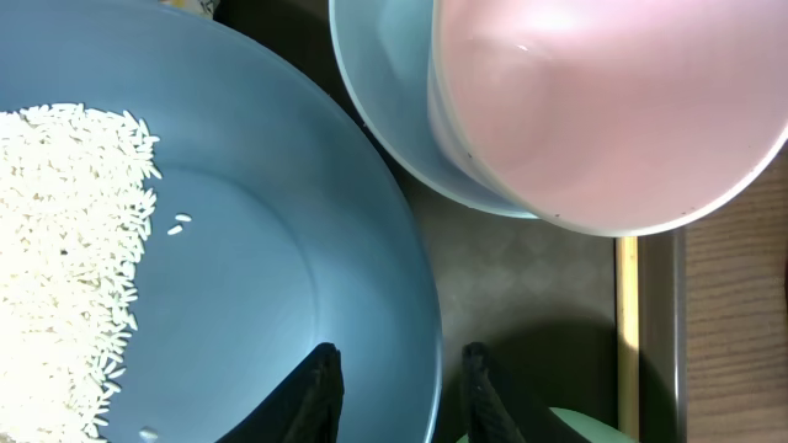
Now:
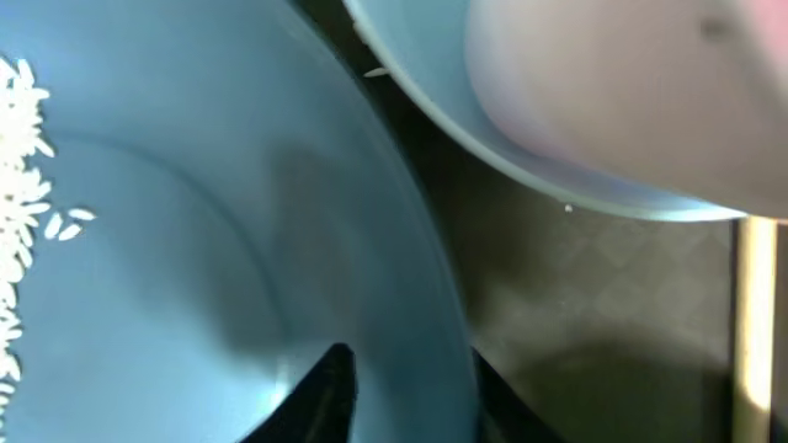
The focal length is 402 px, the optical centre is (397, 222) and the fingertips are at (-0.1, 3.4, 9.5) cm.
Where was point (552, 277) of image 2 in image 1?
[491, 261]
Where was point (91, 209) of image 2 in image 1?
[189, 215]
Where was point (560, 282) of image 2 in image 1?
[497, 264]
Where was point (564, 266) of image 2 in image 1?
[499, 253]
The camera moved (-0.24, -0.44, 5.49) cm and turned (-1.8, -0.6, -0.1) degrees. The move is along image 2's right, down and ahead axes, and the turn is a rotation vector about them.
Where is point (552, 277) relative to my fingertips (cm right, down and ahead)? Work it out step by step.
In image 1: (491, 261)
Lens distortion: small
Without the rotation = (491, 261) rotated by (1.8, 0.6, 0.1) degrees = (495, 249)
Disparity in x = 495 - 552 = -57 px
Pixels from centre = 495 - 397 = 98 px
Depth = (focal length * move right - pixels from centre * move ahead) / disparity = (402 * (-0.24) - 98 * 5.49) / (-57) = (-96.48 - 538.02) / (-57) = -634.5 / (-57) = 11.1 cm
Right of the camera = (x - centre x) * depth / focal length = (552 - 397) * 11.1 / 402 = 4.3 cm
Down from the camera = (y - centre y) * depth / focal length = (277 - 222) * 11.1 / 402 = 1.5 cm
Offset = (right, down, depth) - fingertips = (4.3, 1.5, 11.1) - (-0.1, 3.4, 9.5) = (4.4, -1.9, 1.6) cm
Between the fingers? no
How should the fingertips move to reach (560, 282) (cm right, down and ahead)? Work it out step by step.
In image 1: (497, 264)
Lens distortion: small
Without the rotation = (497, 264) rotated by (1.8, 0.6, 0.1) degrees = (501, 252)
Disparity in x = 501 - 560 = -59 px
Pixels from centre = 501 - 397 = 104 px
Depth = (focal length * move right - pixels from centre * move ahead) / disparity = (402 * (-0.24) - 104 * 5.49) / (-59) = (-96.48 - 570.96) / (-59) = -667.44 / (-59) = 11.3 cm
Right of the camera = (x - centre x) * depth / focal length = (560 - 397) * 11.3 / 402 = 4.6 cm
Down from the camera = (y - centre y) * depth / focal length = (282 - 222) * 11.3 / 402 = 1.7 cm
Offset = (right, down, depth) - fingertips = (4.6, 1.7, 11.3) - (-0.1, 3.4, 9.5) = (4.7, -1.7, 1.8) cm
Between the fingers? no
